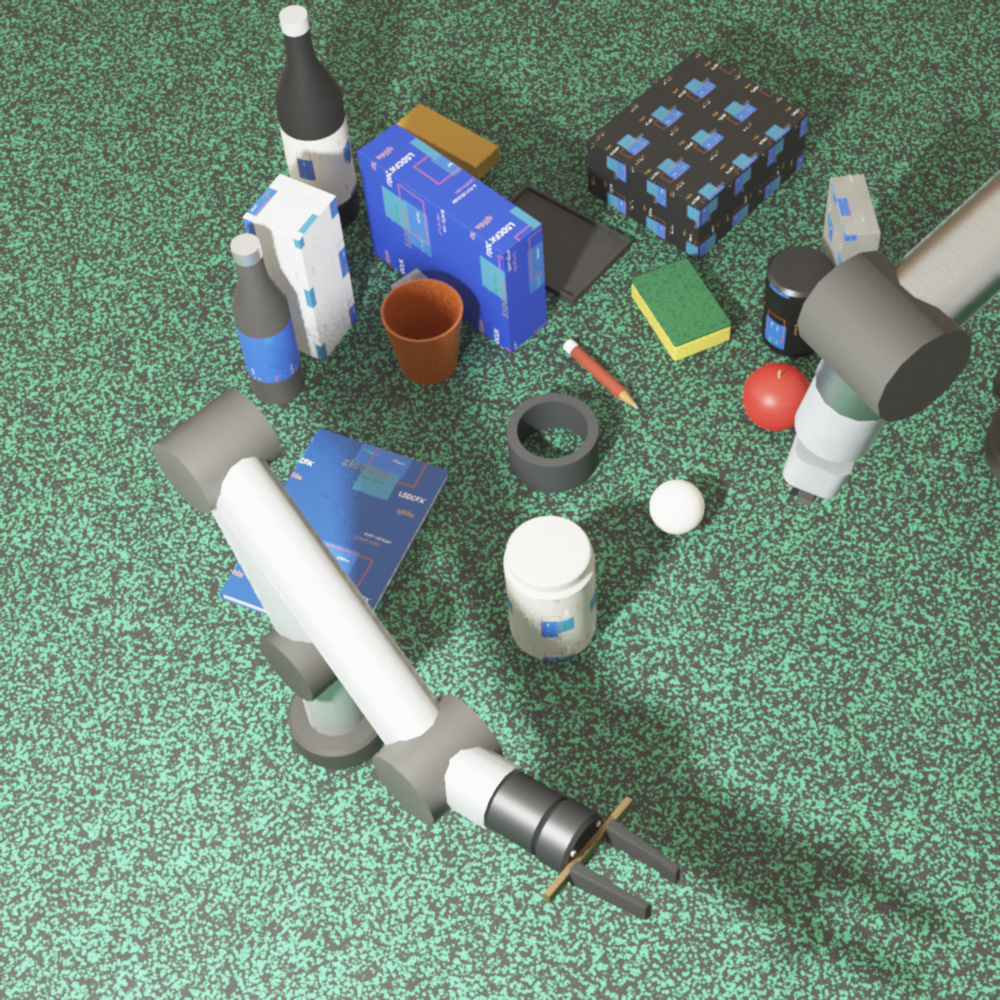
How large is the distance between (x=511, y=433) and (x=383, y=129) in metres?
0.540

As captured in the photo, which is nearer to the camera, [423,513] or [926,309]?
[926,309]

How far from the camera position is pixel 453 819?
184.3 centimetres

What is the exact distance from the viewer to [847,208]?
2034mm

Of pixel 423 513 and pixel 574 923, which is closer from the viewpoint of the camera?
pixel 574 923

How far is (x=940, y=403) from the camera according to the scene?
82.47 inches

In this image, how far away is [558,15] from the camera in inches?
97.80

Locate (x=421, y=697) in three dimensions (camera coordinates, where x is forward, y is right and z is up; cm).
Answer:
(157.8, -6.5, -16.2)

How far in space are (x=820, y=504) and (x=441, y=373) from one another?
1.451 ft

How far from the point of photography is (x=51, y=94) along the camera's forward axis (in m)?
2.451

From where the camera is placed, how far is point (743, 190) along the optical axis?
2220 mm

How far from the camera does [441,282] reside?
2.112 metres

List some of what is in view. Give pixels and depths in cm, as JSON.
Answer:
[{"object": "sponge", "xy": [681, 309], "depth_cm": 215.2}, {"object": "ball", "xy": [677, 506], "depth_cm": 197.3}]

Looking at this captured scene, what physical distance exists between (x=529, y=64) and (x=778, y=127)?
1.228ft

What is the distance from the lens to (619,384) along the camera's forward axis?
211.7 cm

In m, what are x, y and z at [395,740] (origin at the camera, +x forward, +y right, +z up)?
(1.573, -0.086, -0.197)

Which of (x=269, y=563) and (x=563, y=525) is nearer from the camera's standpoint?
(x=269, y=563)

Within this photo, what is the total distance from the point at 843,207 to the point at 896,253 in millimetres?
210
